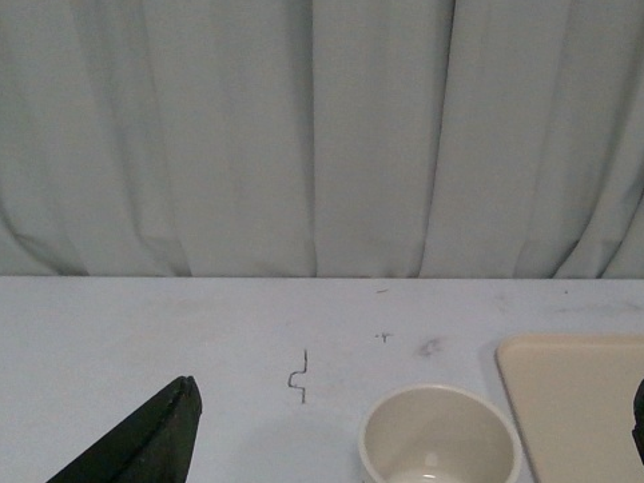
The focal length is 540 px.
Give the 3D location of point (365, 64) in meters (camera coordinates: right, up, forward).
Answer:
(0.038, 0.151, 0.463)

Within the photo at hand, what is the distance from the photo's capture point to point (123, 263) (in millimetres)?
613

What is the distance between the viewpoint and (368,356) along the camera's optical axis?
0.493m

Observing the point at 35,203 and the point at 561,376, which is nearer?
the point at 561,376

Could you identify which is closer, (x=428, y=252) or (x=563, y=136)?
(x=563, y=136)

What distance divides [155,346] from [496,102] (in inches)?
15.34

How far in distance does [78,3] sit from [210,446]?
1.210 ft

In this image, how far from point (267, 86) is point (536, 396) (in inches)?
14.10

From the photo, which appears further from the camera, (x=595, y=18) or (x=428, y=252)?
(x=428, y=252)

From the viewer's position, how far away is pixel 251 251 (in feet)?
1.947

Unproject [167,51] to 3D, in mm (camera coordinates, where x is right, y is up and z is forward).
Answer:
(-129, 160, 466)

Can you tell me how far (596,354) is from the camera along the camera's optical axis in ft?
1.584

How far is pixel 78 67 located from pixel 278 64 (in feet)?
0.560

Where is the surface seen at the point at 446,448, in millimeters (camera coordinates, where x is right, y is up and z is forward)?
(87, -145, 359)

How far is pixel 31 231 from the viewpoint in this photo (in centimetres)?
59.5

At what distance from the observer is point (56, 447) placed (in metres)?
0.410

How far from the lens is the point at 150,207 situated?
1.857 ft

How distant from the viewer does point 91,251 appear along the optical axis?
0.602 metres

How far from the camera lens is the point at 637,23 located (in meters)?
0.446

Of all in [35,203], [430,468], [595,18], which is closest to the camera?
[430,468]

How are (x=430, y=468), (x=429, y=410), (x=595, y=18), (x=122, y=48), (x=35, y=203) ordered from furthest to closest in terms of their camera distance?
(x=35, y=203), (x=122, y=48), (x=595, y=18), (x=430, y=468), (x=429, y=410)

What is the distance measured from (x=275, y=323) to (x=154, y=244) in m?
0.167

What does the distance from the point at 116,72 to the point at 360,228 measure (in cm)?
26.9
